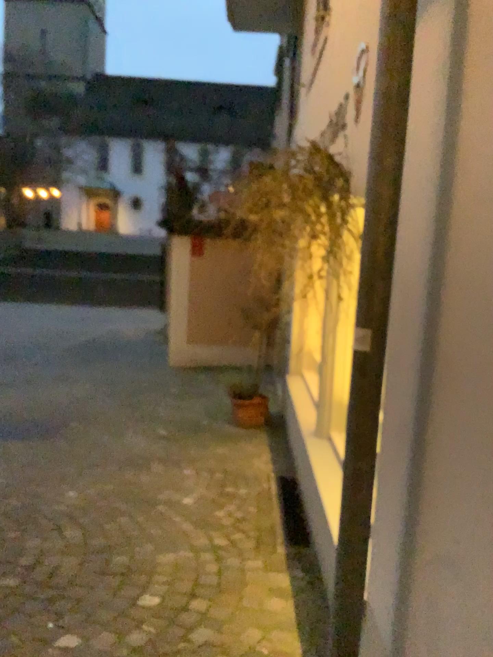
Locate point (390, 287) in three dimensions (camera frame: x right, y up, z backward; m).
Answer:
(0.37, 0.09, -1.43)

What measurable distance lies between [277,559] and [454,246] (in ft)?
6.94

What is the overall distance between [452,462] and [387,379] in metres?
0.37

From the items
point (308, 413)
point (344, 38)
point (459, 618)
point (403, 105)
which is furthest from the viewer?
point (308, 413)

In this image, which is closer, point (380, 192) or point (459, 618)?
point (459, 618)

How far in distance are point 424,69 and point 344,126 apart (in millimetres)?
1502

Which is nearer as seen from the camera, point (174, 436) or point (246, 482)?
point (246, 482)

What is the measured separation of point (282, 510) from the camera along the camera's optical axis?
3.28 m

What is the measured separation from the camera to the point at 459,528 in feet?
3.18

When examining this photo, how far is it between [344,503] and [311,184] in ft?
4.06

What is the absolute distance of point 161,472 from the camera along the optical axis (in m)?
4.00

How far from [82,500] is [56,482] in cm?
45

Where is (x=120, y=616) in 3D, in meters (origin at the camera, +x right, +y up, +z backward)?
(-0.52, -1.22, -2.31)

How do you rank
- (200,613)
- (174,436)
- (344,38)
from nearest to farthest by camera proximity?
(200,613)
(344,38)
(174,436)

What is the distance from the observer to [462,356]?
3.35 ft

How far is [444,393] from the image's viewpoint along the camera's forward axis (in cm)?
110

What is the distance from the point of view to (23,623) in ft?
7.37

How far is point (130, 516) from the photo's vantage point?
327 centimetres

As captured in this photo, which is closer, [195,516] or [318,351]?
[318,351]

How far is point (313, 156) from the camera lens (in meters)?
2.18

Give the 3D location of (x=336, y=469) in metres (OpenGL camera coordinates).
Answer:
(0.43, -0.71, -2.65)

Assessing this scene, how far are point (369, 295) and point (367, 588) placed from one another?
0.87 meters

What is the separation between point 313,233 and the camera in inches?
77.8
